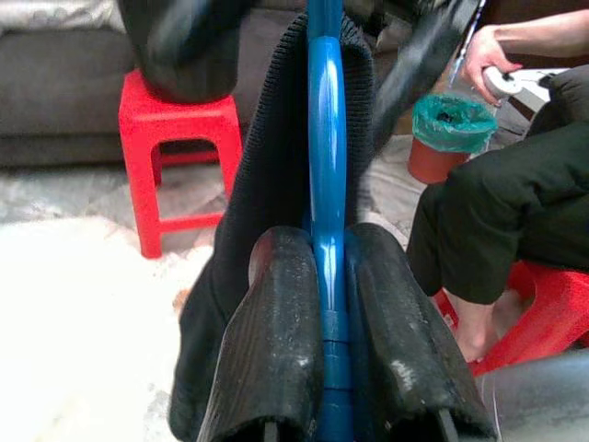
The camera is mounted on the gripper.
Operator: Find a blue bar and give the pixel. Return JSON.
Robot: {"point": [328, 184]}
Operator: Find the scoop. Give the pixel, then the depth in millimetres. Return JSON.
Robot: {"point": null, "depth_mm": null}
